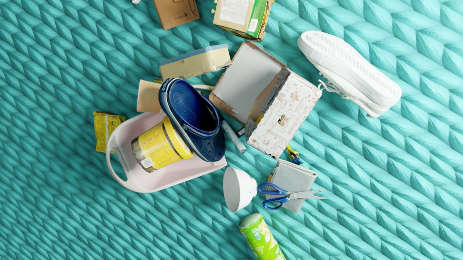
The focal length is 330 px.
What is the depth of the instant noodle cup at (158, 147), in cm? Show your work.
Opposite edges: (138, 163), (179, 134)
Physical span across the view ~ 12.2 cm
Apparent span = sqrt((179 - 138)**2 + (163 - 134)**2) = 50 px
Distance = focal length * physical span / apparent span = 330 * 12.2 / 50 = 80.5 cm
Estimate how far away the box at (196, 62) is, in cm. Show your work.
Opposite edges: (154, 78), (230, 58)
Physical span across the view ~ 18.5 cm
Apparent span = sqrt((230 - 154)**2 + (78 - 58)**2) = 79 px
Distance = focal length * physical span / apparent span = 330 * 18.5 / 79 = 77.3 cm
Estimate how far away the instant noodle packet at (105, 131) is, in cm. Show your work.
Opposite edges: (104, 112), (104, 152)
Physical span across the view ~ 11.8 cm
Apparent span = 152 - 112 = 40 px
Distance = focal length * physical span / apparent span = 330 * 11.8 / 40 = 97.4 cm
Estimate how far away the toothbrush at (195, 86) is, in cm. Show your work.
Opposite edges: (154, 79), (213, 88)
Physical span across the view ~ 15.7 cm
Apparent span = sqrt((213 - 154)**2 + (88 - 79)**2) = 60 px
Distance = focal length * physical span / apparent span = 330 * 15.7 / 60 = 86.3 cm
